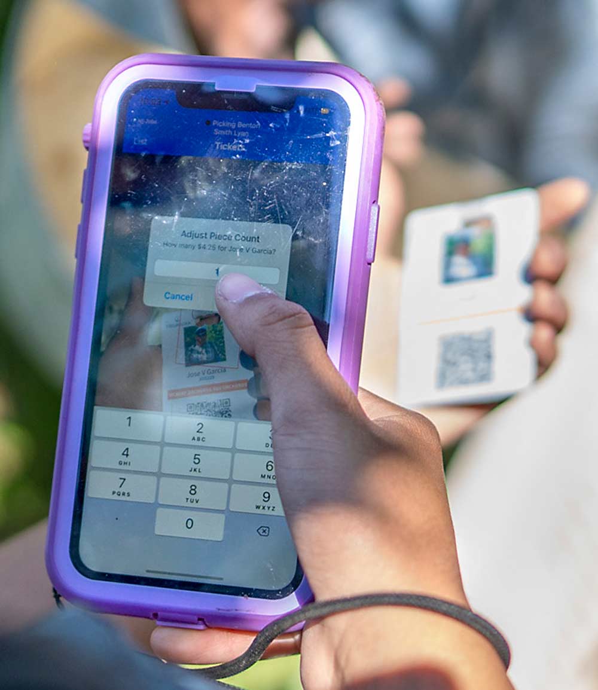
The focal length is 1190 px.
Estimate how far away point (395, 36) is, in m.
0.521
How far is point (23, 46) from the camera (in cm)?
53.5
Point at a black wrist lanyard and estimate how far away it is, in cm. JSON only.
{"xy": [342, 606], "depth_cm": 29.7}
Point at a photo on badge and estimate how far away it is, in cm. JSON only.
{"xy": [470, 251], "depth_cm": 48.5}
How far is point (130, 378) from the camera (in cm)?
34.1
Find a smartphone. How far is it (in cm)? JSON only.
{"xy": [170, 340], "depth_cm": 34.1}
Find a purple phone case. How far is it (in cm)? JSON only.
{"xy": [87, 290], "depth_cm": 34.3}
